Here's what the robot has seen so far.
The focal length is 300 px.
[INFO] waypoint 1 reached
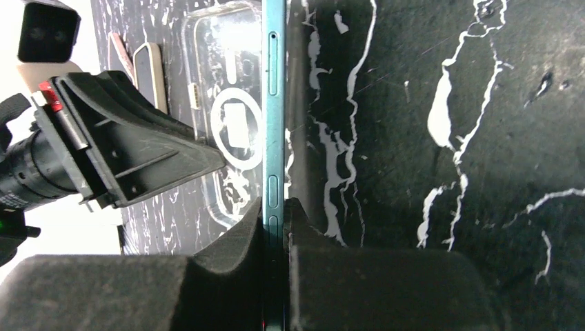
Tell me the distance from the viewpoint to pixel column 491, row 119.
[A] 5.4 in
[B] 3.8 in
B
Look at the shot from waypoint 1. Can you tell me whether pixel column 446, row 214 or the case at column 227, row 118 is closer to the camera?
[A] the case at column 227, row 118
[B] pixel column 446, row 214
B
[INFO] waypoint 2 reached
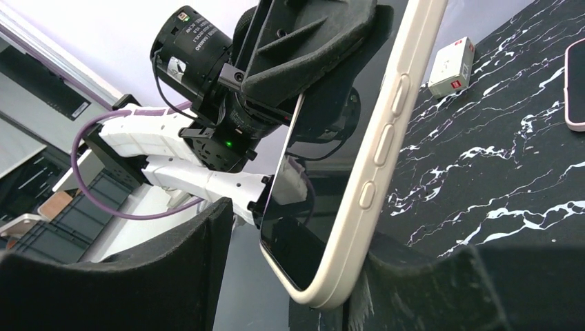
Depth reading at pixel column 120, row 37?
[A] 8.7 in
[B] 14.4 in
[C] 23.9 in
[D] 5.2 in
C
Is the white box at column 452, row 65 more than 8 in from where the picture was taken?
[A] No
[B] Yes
B
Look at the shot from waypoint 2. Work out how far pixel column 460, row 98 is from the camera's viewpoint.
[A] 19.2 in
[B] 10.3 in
A
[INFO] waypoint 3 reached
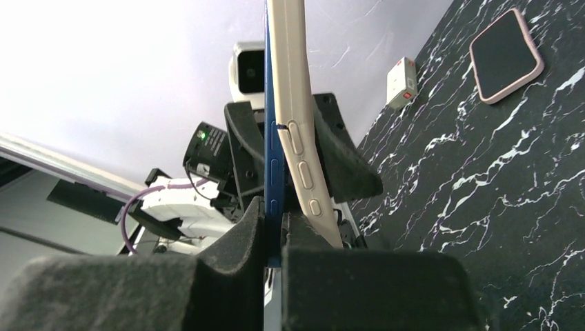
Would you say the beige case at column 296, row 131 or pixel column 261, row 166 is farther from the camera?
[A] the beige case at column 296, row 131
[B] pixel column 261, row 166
B
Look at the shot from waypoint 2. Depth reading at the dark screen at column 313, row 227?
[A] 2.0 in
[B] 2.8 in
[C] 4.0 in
C
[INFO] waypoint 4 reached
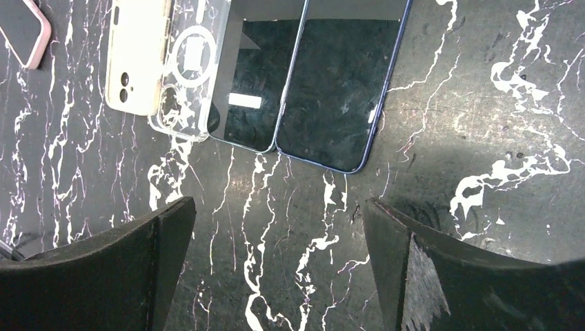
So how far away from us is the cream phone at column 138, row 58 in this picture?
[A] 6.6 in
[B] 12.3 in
B
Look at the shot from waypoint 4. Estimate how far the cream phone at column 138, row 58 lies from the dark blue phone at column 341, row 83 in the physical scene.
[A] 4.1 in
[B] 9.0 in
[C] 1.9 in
B
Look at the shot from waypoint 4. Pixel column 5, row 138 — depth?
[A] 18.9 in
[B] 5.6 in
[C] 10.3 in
A
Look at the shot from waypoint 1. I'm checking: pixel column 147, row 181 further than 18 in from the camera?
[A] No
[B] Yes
A
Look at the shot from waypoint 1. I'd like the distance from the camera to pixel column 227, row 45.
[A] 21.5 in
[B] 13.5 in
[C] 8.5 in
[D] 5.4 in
C
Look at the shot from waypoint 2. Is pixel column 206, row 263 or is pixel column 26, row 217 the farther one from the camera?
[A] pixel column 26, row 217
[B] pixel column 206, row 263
A
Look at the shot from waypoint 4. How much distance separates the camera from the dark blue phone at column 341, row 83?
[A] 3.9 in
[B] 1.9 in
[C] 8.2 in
C
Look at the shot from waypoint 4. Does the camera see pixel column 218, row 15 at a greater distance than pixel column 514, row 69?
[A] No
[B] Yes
B
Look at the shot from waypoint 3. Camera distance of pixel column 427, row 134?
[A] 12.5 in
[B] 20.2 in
B
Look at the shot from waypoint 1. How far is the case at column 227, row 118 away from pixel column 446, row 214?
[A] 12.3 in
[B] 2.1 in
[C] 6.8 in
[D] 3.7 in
C
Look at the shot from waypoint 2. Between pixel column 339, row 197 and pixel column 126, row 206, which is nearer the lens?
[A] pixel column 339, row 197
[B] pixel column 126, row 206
A
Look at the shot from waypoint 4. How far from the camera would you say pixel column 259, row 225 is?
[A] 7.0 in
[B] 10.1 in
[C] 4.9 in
B
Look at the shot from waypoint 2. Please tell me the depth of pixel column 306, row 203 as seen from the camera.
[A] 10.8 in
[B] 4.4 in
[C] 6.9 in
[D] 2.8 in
B
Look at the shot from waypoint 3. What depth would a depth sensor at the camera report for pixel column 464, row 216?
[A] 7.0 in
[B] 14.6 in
B
